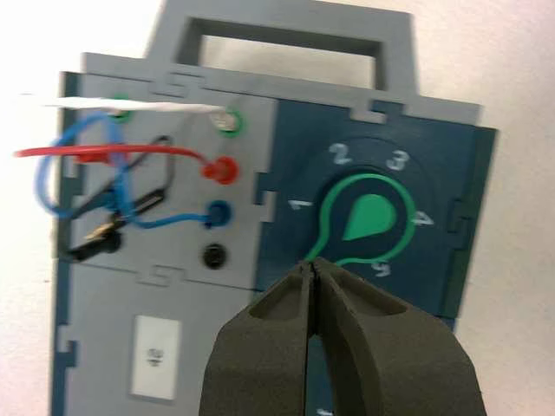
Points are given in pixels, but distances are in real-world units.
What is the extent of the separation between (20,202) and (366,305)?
29.9cm

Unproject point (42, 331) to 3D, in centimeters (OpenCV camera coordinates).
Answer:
(-19.2, 10.1, 30.9)

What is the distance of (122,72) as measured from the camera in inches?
7.38

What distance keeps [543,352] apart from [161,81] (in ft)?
1.086

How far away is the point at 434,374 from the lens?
0.225 feet

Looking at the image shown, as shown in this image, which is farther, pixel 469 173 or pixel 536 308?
pixel 536 308

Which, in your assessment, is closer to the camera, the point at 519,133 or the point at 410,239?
the point at 410,239

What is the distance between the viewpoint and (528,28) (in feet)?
0.823

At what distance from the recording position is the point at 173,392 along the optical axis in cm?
21.3

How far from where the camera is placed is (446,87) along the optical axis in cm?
26.0

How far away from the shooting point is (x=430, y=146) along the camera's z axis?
18.2 centimetres

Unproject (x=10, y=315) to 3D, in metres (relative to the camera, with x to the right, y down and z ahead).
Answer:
(-0.217, 0.088, 0.309)

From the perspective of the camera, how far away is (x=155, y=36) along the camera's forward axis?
184mm

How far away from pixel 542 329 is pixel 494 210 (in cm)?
10.3

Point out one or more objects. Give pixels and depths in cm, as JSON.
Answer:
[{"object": "knob", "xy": [370, 217], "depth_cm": 16.8}, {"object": "blue panel", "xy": [454, 173], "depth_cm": 18.3}]

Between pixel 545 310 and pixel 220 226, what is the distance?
258 millimetres

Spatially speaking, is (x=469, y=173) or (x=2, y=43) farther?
(x=2, y=43)

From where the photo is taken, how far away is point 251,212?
0.636 feet
